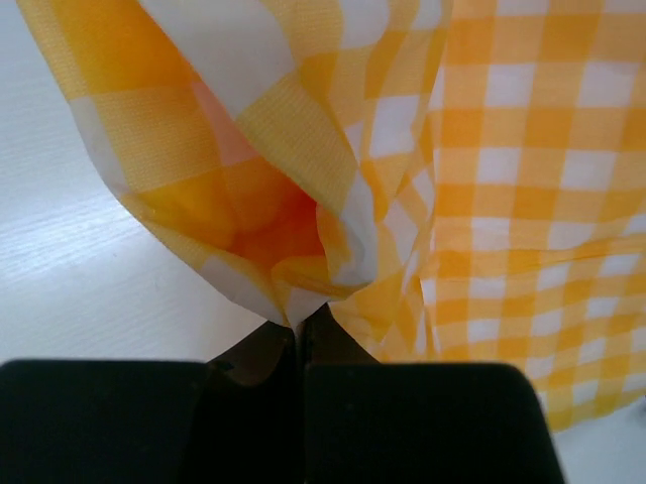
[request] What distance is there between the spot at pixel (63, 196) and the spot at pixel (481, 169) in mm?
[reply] 269 mm.
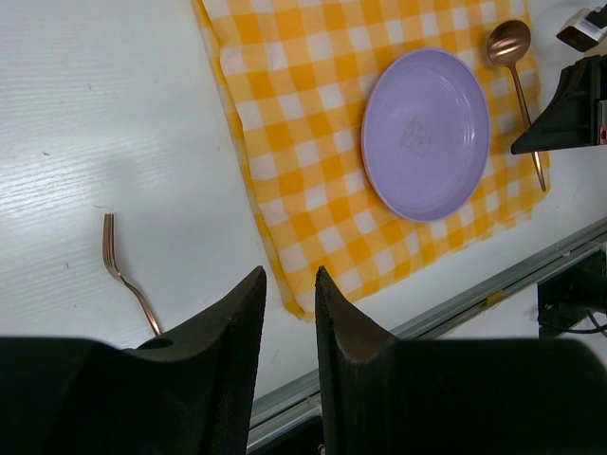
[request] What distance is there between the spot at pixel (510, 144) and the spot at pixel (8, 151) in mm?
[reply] 580 mm.
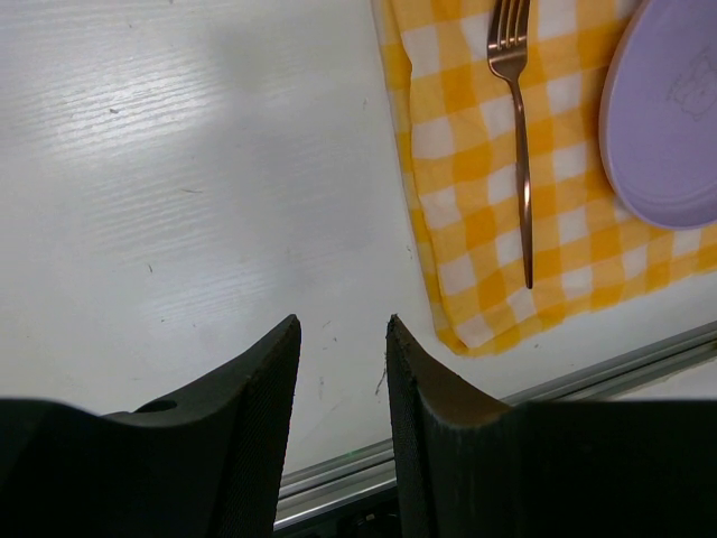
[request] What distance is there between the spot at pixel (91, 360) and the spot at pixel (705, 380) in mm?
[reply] 569 mm.
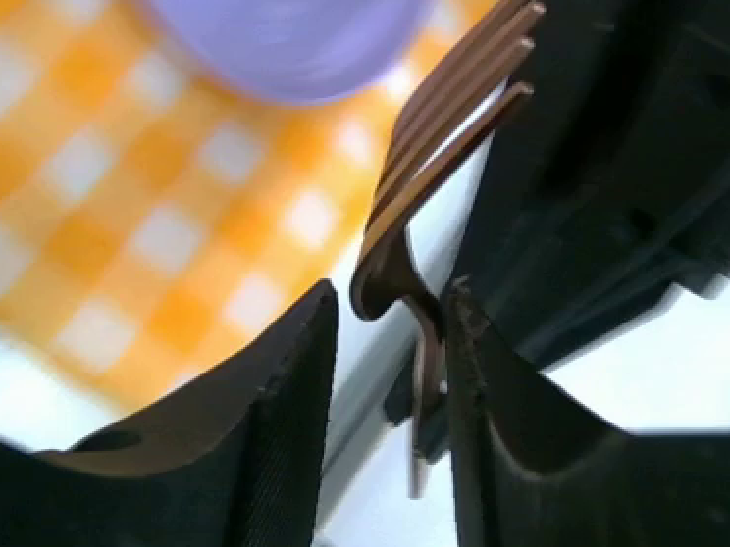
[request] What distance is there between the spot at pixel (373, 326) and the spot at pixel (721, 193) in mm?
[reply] 335 mm.
